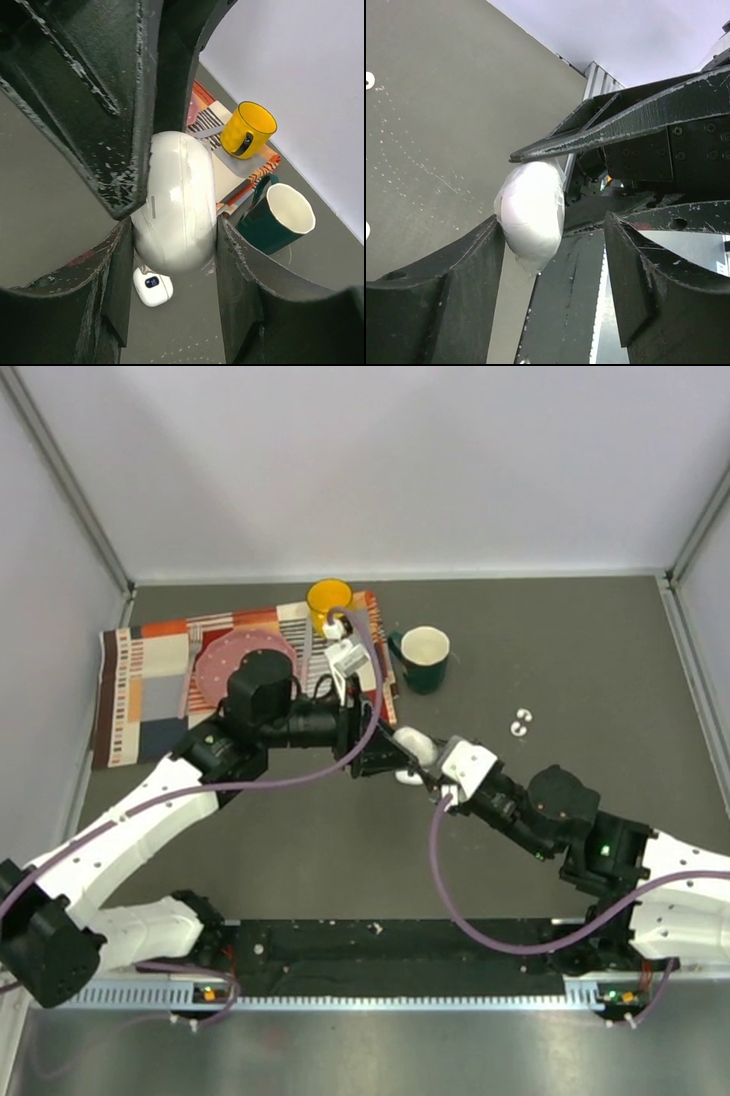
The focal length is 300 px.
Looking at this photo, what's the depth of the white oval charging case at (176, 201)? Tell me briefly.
I'd estimate 12.6 centimetres.
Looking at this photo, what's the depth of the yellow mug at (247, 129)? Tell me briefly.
I'd estimate 55.1 centimetres.
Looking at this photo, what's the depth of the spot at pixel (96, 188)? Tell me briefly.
I'd estimate 10.4 centimetres.
